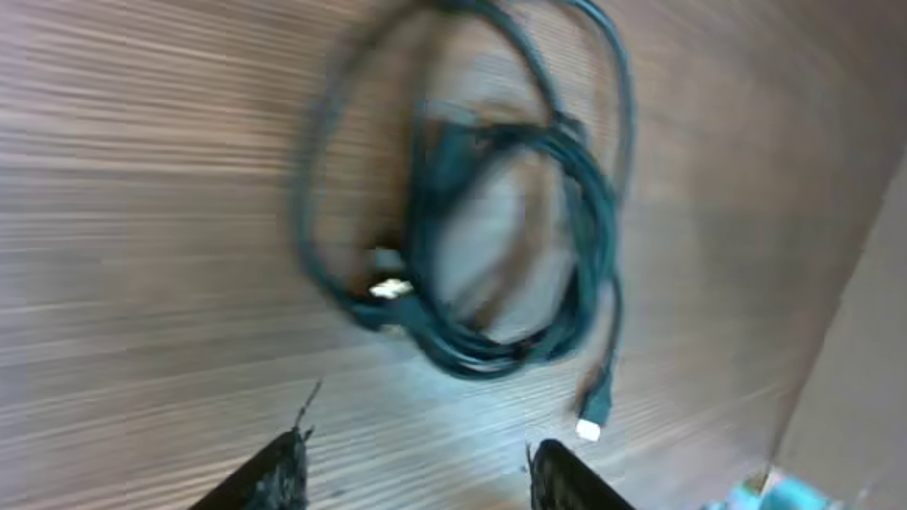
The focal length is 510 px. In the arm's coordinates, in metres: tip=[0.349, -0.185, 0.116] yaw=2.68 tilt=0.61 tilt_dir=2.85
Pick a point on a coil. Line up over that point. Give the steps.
Coil: at (472, 205)
Going straight down, the gripper lands at: (233, 269)
Error right in the picture ~ 0.119 m
Error up in the picture ~ 0.011 m
Picture right, in the arm's axes = (cos(yaw), sin(yaw)) = (cos(2.68), sin(2.68)) = (-0.895, 0.445)
Picture up, in the arm's axes = (-sin(yaw), cos(yaw)) = (-0.445, -0.895)
Move = error right * picture right + error up * picture up = 0.119 * (-0.895, 0.445) + 0.011 * (-0.445, -0.895) = (-0.111, 0.043) m
New position = tip + move = (0.349, -0.185) + (-0.111, 0.043) = (0.238, -0.142) m
Length of the move = sqrt((-0.111)**2 + 0.043**2) = 0.119 m
Lined up before moving (within 0.02 m)? 0.119 >= 0.02, so no
